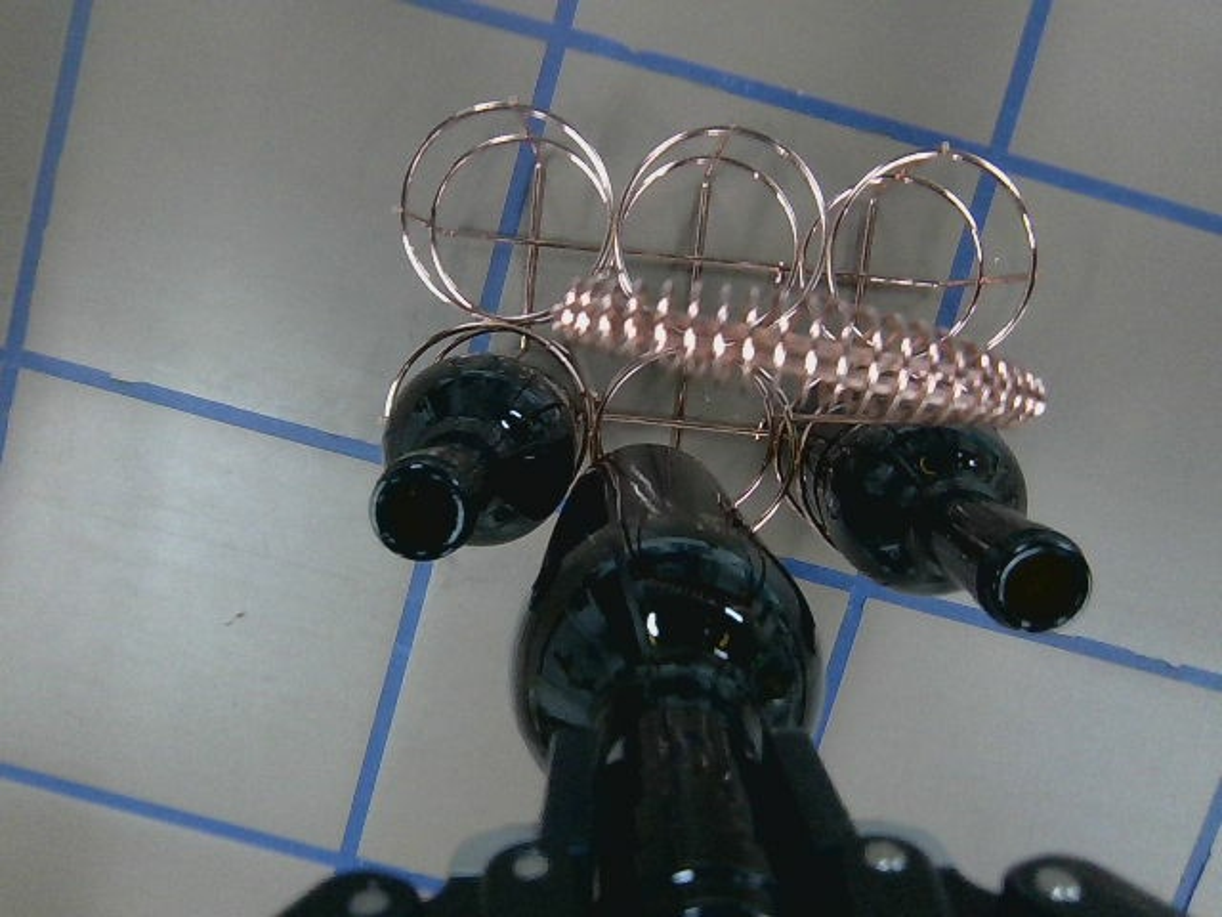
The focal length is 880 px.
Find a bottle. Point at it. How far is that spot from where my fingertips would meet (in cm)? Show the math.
Where the fingertips would meet: at (682, 785), depth: about 16.0 cm
Bottle: at (482, 444), depth: about 28.2 cm
Forward = object depth - fingertip depth = 28.2 - 16.0 = 12.2 cm
Right of the fingertips: about -5.6 cm
Down from the fingertips: about -6.3 cm
Straight-line distance = sqrt(forward^2 + right^2 + down^2) = sqrt(12.2^2 + (-5.6)^2 + (-6.3)^2) = 14.8 cm
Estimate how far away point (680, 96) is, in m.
0.46
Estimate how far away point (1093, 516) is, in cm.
48.3
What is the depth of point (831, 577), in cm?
48.8
